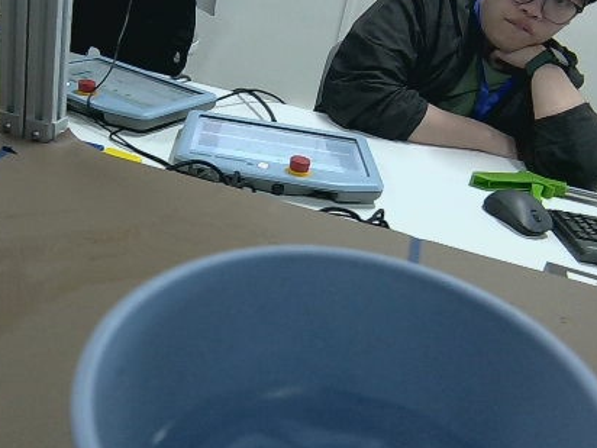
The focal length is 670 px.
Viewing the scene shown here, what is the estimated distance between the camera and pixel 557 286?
2.043ft

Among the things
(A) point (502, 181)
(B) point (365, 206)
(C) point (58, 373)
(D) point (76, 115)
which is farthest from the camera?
(A) point (502, 181)

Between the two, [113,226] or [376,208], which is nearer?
[113,226]

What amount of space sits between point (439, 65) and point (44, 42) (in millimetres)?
861

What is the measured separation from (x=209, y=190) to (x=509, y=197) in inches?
21.45

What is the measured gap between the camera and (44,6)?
1.957 feet

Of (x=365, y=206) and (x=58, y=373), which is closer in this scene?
(x=58, y=373)

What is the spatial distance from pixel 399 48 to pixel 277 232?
771 mm

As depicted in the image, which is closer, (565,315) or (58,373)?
(58,373)

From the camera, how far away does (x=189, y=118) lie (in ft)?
3.45

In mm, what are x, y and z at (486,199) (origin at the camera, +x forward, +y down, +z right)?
(1041, -38, 281)

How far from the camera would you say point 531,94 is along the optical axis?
1273 millimetres

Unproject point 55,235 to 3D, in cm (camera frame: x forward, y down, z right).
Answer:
(51.5, 0.9, -19.2)

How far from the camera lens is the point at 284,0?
242.8 centimetres

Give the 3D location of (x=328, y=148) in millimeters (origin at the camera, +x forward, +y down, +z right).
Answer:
(1049, -118, 46)

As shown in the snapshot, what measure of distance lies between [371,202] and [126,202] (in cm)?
44.4

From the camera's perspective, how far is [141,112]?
3.336ft

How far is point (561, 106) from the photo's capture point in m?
1.21

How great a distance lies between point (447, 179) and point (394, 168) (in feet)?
0.28

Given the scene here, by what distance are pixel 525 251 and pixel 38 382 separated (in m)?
0.71

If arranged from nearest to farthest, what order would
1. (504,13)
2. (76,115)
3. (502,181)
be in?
1. (76,115)
2. (502,181)
3. (504,13)

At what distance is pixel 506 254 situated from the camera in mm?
906

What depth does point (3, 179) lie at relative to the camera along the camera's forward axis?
0.58m
